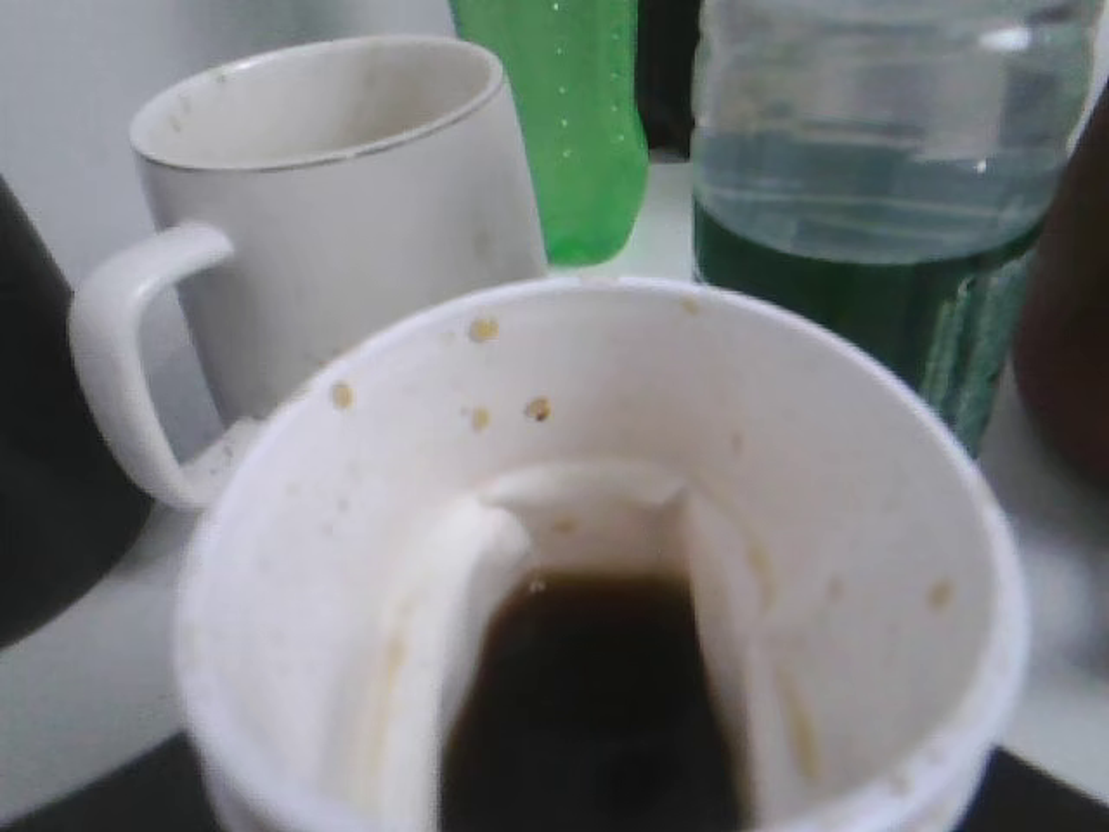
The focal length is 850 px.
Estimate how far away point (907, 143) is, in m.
0.123
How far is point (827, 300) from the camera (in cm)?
13.6
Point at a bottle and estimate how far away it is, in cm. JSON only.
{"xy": [879, 139], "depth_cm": 12.3}
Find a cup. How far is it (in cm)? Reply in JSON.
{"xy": [337, 186], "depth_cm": 15.9}
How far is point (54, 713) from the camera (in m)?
0.169
